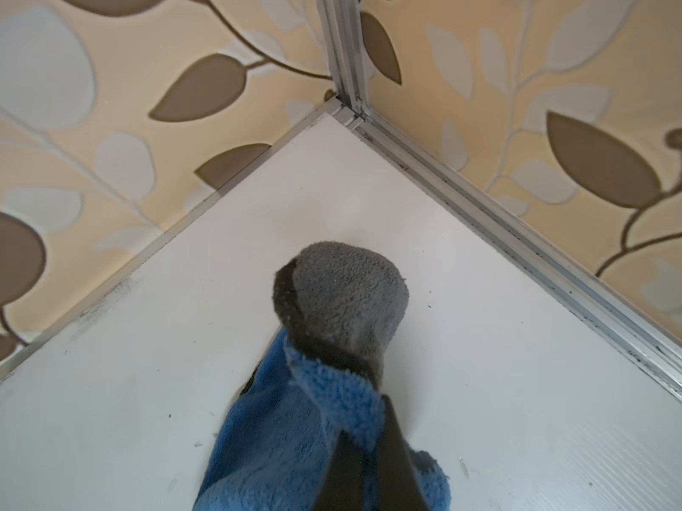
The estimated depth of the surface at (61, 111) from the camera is 27.2 centimeters.
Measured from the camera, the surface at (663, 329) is 26.4 centimeters away.
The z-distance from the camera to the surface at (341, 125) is 41.0 centimeters.
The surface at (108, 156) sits 31.4 centimeters from the camera.
